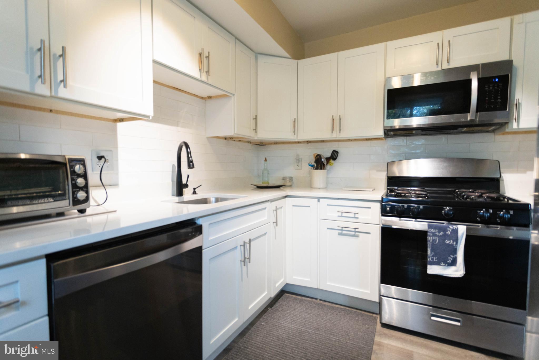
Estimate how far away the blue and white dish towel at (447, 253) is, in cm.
160.4
